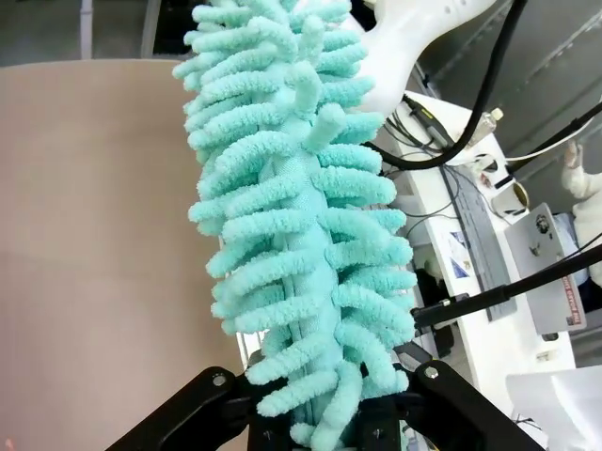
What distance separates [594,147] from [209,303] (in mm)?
1908

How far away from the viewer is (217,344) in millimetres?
480

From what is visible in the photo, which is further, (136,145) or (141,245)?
(136,145)

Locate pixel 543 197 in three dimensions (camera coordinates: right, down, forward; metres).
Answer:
(1.375, -0.266, 1.647)

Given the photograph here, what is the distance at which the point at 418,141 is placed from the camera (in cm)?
81.2

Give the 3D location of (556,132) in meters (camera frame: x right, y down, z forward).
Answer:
(1.349, -0.605, 1.428)

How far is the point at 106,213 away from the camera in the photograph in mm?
493

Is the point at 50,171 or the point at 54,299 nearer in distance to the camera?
the point at 54,299

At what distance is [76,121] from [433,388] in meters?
0.724

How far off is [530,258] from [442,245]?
27.8 cm

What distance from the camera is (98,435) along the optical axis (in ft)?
1.125

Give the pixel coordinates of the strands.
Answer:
(291, 236)

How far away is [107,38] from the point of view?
1382 mm

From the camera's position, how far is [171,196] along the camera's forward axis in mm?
559

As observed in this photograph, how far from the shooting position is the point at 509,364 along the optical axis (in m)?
0.675

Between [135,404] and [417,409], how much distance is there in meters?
0.429

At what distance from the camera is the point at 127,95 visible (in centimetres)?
61.4

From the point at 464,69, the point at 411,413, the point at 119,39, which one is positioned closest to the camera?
the point at 411,413
